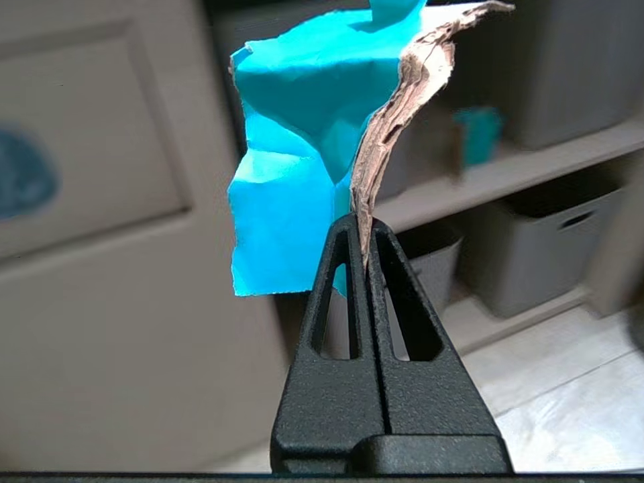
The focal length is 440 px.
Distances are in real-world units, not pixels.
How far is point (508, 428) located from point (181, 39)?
858 mm

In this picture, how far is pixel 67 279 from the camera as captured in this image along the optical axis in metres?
0.47

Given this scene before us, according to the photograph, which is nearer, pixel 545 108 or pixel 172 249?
pixel 172 249

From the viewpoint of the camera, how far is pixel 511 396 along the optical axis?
35.33 inches

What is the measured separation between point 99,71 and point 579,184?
0.94 meters

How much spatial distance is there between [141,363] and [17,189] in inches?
11.21

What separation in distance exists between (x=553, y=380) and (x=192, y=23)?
3.053 ft

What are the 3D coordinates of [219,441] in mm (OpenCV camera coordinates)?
(-186, 359, 785)

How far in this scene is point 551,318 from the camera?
1.02 meters

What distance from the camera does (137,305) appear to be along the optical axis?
531 mm

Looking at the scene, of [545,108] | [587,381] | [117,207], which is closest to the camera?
[117,207]

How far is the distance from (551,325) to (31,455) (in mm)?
1022

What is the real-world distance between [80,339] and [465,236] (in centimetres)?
75.7

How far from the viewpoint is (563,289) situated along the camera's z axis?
101.0cm

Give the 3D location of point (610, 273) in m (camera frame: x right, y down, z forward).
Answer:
(0.622, 0.069, 0.950)

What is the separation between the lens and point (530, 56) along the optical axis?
0.66m

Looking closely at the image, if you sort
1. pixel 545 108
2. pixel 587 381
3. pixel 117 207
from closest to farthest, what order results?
pixel 117 207 → pixel 545 108 → pixel 587 381

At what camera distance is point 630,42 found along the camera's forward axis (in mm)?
671

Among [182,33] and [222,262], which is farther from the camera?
[222,262]

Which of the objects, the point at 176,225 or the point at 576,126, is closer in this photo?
the point at 176,225

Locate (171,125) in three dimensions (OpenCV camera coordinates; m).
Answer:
(-0.144, -0.111, 0.420)

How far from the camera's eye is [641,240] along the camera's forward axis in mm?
862

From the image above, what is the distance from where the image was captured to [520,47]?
672 mm
